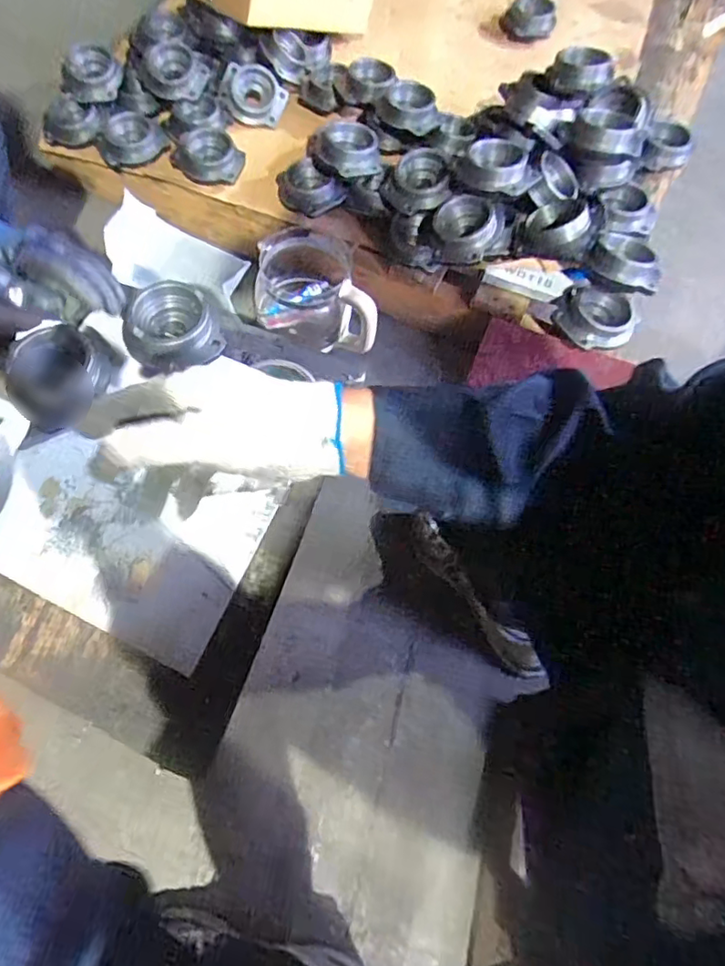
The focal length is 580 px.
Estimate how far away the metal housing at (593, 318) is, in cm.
83.7
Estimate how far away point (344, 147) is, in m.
0.90
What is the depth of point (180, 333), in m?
0.59
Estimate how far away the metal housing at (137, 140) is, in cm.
104.2
